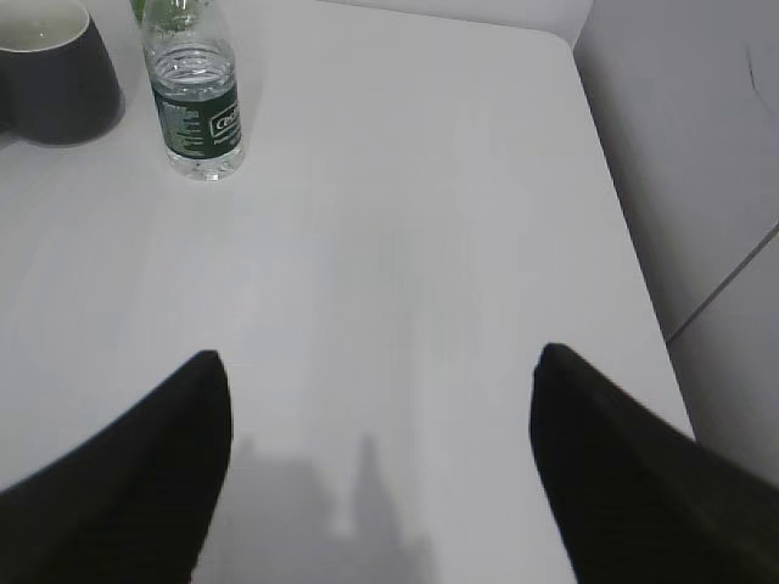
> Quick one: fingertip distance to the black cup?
42.4 cm
